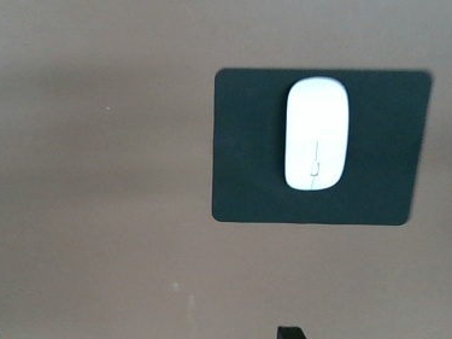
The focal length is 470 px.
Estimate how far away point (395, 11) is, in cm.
42.2
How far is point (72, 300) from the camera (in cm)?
54.1
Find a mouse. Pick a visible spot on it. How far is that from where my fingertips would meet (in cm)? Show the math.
Where the fingertips would meet: pixel (140, 336), depth ≈ 16.4 cm
Mouse: pixel (317, 100), depth ≈ 43.8 cm
Forward = object depth - fingertip depth = 43.8 - 16.4 = 27.4 cm
Right of the fingertips ≈ 14.9 cm
Down from the fingertips ≈ -11.8 cm
Distance = √(forward² + right² + down²) = √(27.4² + 14.9² + (-11.8)²) = 33.3 cm
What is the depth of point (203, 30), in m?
0.438
